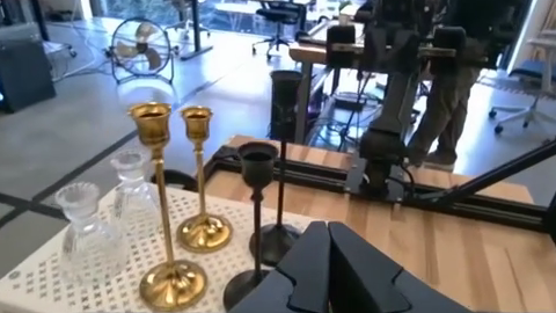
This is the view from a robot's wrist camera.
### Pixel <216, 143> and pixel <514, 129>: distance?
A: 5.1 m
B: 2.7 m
B

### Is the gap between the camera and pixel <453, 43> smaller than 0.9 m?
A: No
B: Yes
B

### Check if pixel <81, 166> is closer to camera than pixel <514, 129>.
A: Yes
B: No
A

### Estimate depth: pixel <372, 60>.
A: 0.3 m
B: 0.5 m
B

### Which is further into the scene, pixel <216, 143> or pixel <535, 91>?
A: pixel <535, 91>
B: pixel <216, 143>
A

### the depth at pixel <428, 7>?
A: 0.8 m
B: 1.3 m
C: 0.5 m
C

